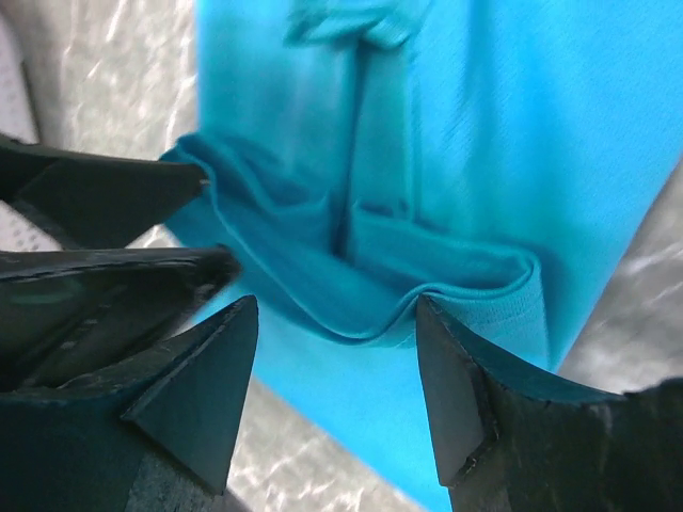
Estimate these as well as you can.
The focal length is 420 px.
<question>I need to know which is nearer the camera, the surface at x=210, y=163 or the surface at x=481, y=145. Answer in a sentence.</question>
<answer>The nearer to the camera, of the surface at x=210, y=163 and the surface at x=481, y=145, is the surface at x=481, y=145.</answer>
<question>I need to know which is nearer the camera, the surface at x=73, y=396 or the surface at x=665, y=161. Answer in a sentence.</question>
<answer>The nearer to the camera, of the surface at x=73, y=396 and the surface at x=665, y=161, is the surface at x=73, y=396.</answer>
<question>I need to know which is nearer the camera, the surface at x=349, y=320 or the surface at x=590, y=179. Answer in a sentence.</question>
<answer>The nearer to the camera, of the surface at x=349, y=320 and the surface at x=590, y=179, is the surface at x=590, y=179.</answer>
<question>If I drew a straight line from the surface at x=73, y=396 to the surface at x=481, y=145, how long would it be? Answer in a sentence.</question>
<answer>The direct distance between the surface at x=73, y=396 and the surface at x=481, y=145 works out to 13.1 cm.</answer>
<question>what depth is the surface at x=62, y=341 at
Answer in a sentence.</question>
<answer>The depth of the surface at x=62, y=341 is 12.5 cm.</answer>
